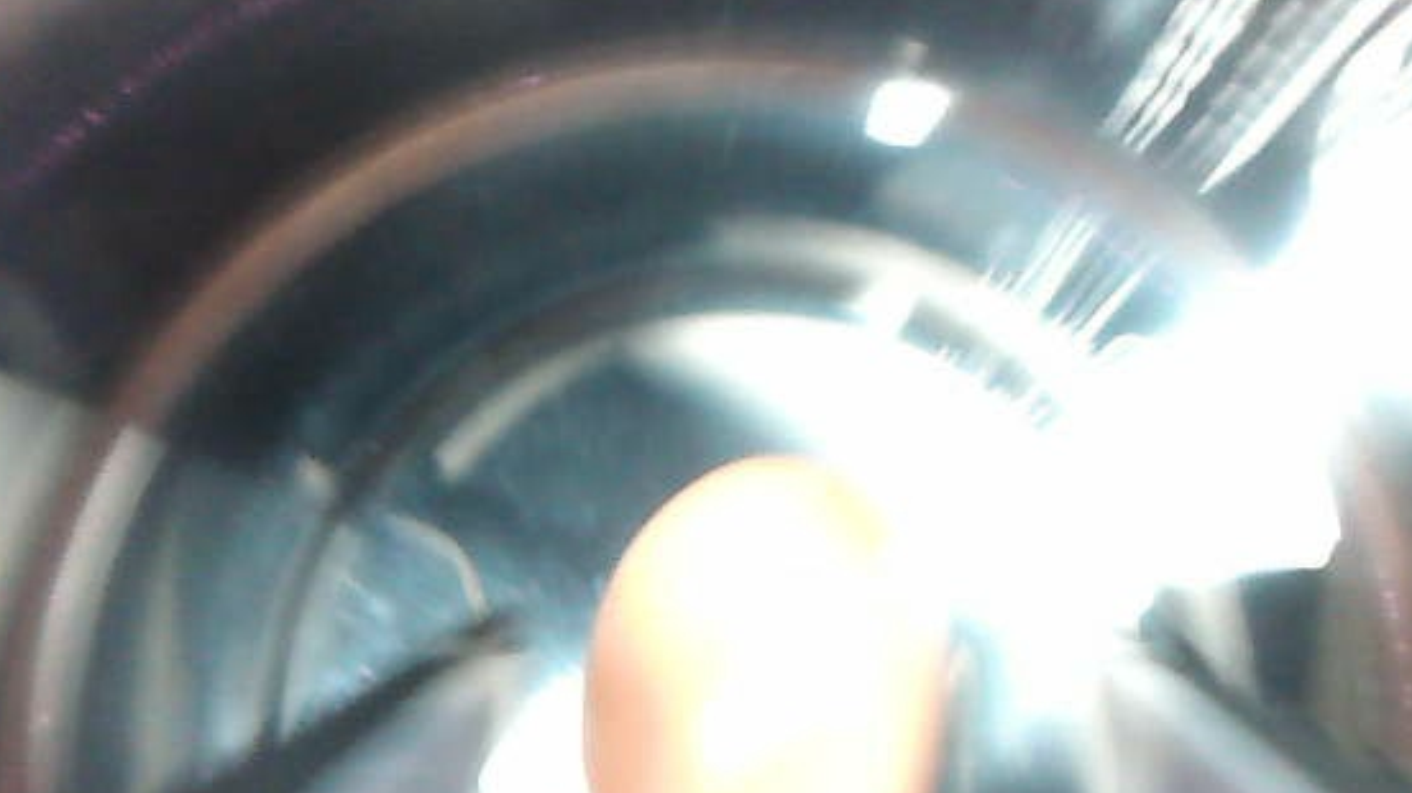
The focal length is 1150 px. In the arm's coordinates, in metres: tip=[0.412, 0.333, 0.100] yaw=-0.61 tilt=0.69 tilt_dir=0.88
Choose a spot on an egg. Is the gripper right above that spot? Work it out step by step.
Egg: pixel (766, 735)
Where the gripper would land: (791, 653)
Gap right in the image ~ -0.003 m
Gap up in the image ~ -0.010 m
Image right, in the arm's axes = (cos(yaw), sin(yaw)) = (cos(-0.61), sin(-0.61)) = (0.820, -0.573)
Image up, in the arm's axes = (-sin(yaw), cos(yaw)) = (0.573, 0.820)
Move = gap right * image right + gap up * image up = -0.003 * (0.820, -0.573) + (-0.010) * (0.573, 0.820) = (-0.008, -0.006) m
Goal = tip + move = (0.412, 0.333) + (-0.008, -0.006) = (0.404, 0.327) m
Length of the move = sqrt((-0.008)**2 + (-0.006)**2) = 0.010 m
Lined up (within 0.02 m)? 0.010 < 0.02, so yes
